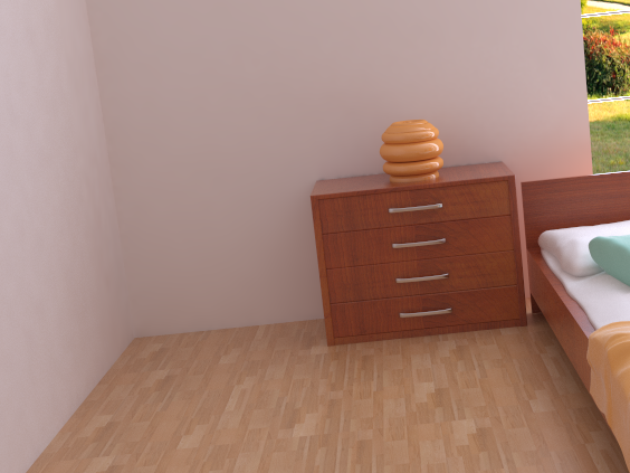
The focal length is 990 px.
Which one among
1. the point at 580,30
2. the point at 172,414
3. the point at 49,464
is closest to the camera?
the point at 49,464

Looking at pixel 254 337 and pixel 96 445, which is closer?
pixel 96 445

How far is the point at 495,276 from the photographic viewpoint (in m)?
3.95

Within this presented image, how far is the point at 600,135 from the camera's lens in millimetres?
6261

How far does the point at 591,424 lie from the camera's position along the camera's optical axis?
2.96m

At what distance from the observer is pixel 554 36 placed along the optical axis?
414cm

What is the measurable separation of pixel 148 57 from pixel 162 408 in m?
1.54

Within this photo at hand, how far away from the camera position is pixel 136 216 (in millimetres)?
4412

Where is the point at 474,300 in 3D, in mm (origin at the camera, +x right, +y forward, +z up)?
(642, 3975, -257)

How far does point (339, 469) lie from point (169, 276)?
1783mm

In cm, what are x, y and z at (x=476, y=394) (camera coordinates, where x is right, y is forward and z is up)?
(54, 333, -53)

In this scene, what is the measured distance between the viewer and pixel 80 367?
3.78 m

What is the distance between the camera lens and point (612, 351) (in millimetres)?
2607

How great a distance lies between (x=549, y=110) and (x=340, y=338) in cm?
133

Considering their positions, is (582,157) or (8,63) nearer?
(8,63)

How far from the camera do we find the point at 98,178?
4.20 metres

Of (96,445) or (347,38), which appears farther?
(347,38)

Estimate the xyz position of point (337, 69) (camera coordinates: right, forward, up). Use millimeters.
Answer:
(98, 4228, 714)

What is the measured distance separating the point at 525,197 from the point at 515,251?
26 cm

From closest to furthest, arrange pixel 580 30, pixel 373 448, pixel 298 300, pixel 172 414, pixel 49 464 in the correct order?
pixel 373 448
pixel 49 464
pixel 172 414
pixel 580 30
pixel 298 300

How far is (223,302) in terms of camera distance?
176 inches

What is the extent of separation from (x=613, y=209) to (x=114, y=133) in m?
2.15

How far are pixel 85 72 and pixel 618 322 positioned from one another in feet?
7.99
